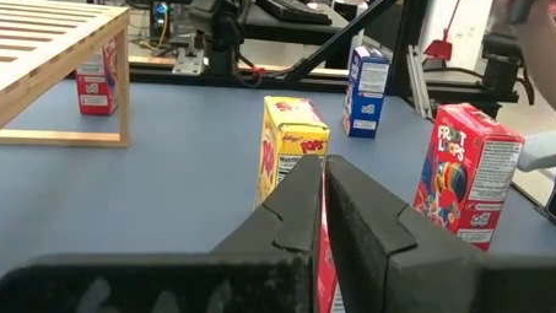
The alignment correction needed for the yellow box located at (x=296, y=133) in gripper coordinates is 3 mm left and 70 mm down.
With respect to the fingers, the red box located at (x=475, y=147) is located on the right.
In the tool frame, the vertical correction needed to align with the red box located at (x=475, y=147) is 98 mm down.
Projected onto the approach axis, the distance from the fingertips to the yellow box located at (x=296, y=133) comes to 181 mm.
